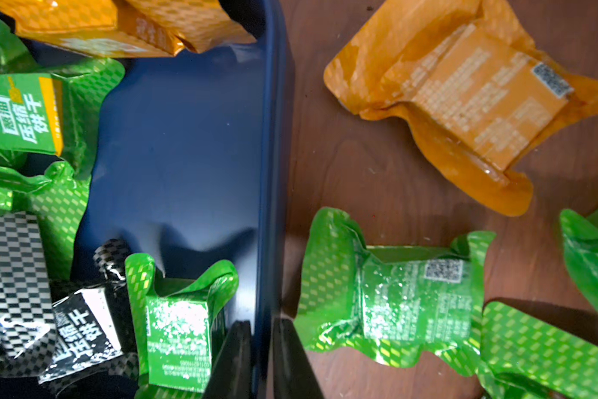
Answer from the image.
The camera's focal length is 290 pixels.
Question: Rotate the picture so its right edge becomes the top. Is the crinkly green foil cookie packet at [560, 387] now above or below the orange packet at [443, 63]?
Answer: Above

Question: Which direction, right or left, would the crinkly green foil cookie packet at [560, 387] travel in this view if relocated farther from the gripper on the same side?
Answer: Right

Question: If you crop this photo from the bottom edge upward, is the crinkly green foil cookie packet at [560, 387] the last of the two to be cut away, compared with the orange packet at [443, 63]?
Answer: No

